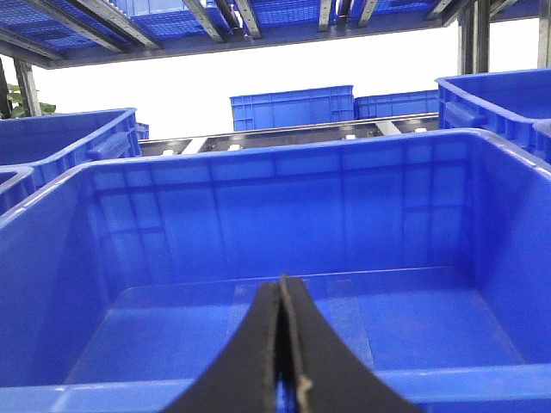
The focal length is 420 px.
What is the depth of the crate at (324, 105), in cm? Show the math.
True span ≈ 41.6 cm
Edge pixels: (234, 114), (353, 102)
Span in pixels = √((353 − 234)² + (114 − 102)²) = 120 px
Distance from the camera = focal length × true span / span in pixels = 420 × 41.6 / 120 = 145.6 cm
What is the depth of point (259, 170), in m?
0.449
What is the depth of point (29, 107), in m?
2.007
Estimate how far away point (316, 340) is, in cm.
8.2
